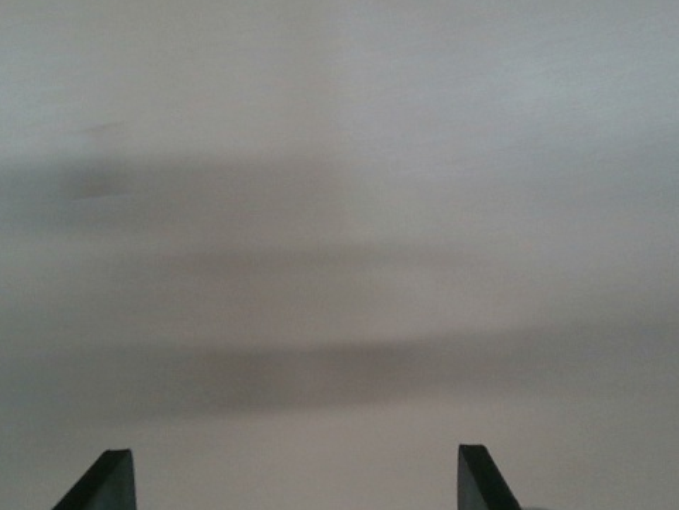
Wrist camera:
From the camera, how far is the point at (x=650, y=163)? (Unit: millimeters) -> 236 millimeters.
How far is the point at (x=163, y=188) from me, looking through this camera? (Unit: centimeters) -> 23.4 centimeters.
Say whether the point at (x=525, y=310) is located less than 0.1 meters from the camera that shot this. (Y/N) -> N.
